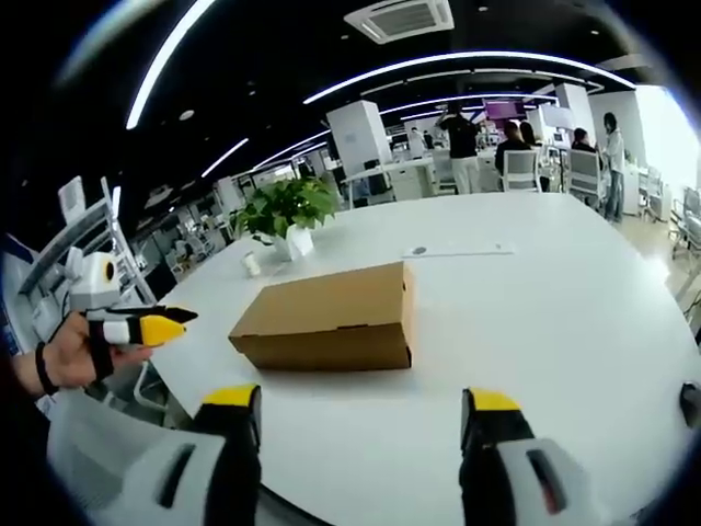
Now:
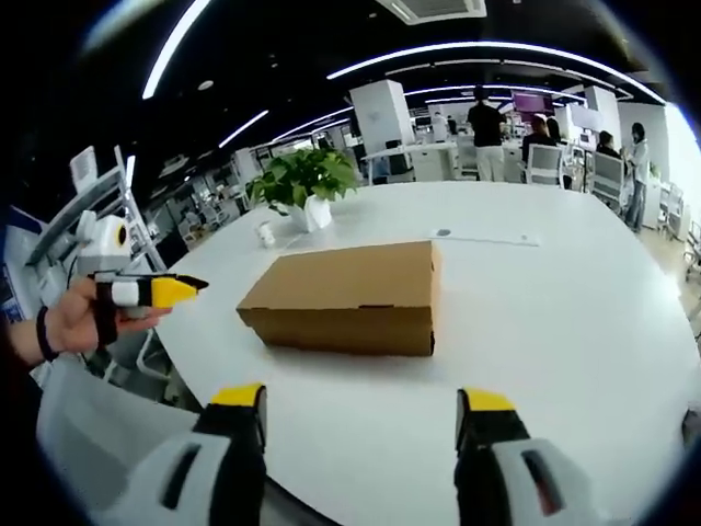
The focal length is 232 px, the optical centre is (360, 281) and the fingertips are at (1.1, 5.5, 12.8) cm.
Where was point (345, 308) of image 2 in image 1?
[327, 330]
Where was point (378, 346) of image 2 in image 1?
[360, 363]
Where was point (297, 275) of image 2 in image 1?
[282, 303]
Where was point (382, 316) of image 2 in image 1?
[360, 334]
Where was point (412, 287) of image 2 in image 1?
[385, 307]
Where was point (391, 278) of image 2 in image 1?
[366, 300]
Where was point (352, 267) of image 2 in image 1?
[331, 293]
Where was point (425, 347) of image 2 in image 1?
[404, 361]
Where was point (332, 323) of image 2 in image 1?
[316, 345]
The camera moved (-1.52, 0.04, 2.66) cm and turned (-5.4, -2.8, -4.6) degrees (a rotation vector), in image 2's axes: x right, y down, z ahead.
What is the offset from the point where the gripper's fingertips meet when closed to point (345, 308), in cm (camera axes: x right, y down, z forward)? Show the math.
Same point in image 1: (327, 330)
Lens distortion: small
Without the rotation = (327, 330) rotated by (5.4, 2.8, 4.6) degrees = (336, 305)
Parallax in x = 336 - 345 = -9 px, too small to triangulate
Depth by eye ~ 26.5 cm
Right of the camera = (x - centre x) * depth / focal length = (345 - 360) * 26.5 / 232 = -1.7 cm
Down from the camera = (y - centre y) * depth / focal length = (308 - 281) * 26.5 / 232 = 3.1 cm
From the fingertips = (right, down, depth) - fingertips = (-1.7, 3.1, 26.5) - (1.1, 5.5, 12.8) = (-2.8, -2.4, 13.7) cm
Would closing now pinch that exact spot? no
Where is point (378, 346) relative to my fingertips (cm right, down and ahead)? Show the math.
Same point in image 1: (360, 363)
Lens distortion: too large to triangulate
Depth by eye ~ 29.7 cm
Right of the camera ~ 2.4 cm
Down from the camera ~ 8.6 cm
From the fingertips = (right, down, depth) - fingertips = (2.4, 8.6, 29.7) - (1.1, 5.5, 12.8) = (1.3, 3.1, 16.9) cm
Would closing now pinch that exact spot? no
